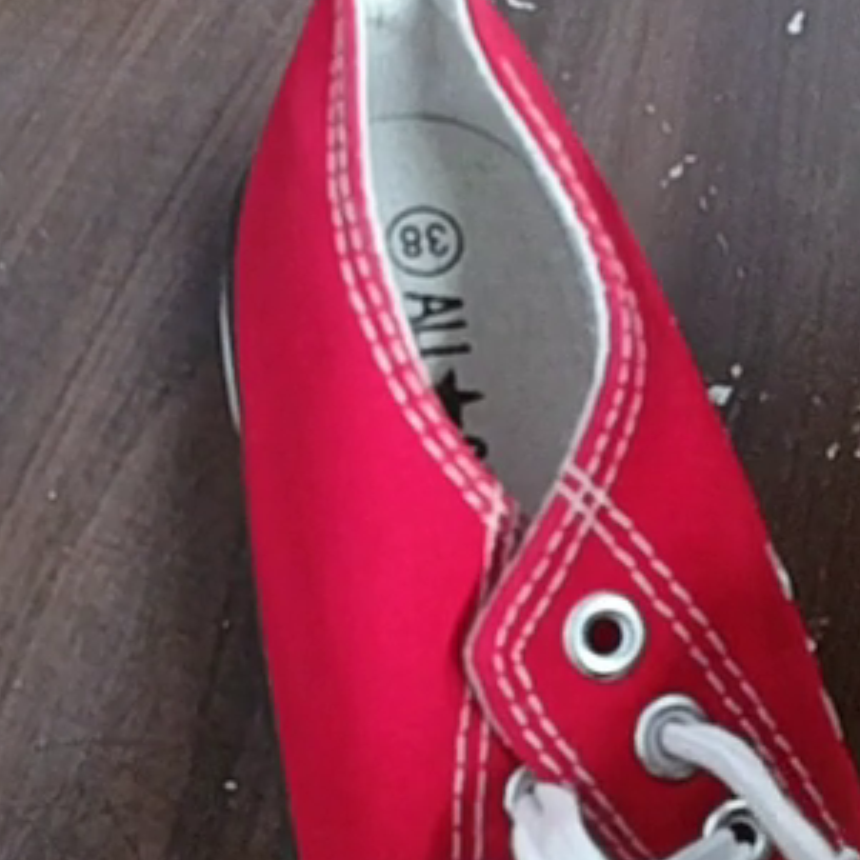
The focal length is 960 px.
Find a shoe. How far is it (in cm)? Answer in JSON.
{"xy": [527, 607], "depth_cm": 10.8}
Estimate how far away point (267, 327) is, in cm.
12.6
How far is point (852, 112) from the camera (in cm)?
19.4
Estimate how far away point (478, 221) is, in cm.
13.0
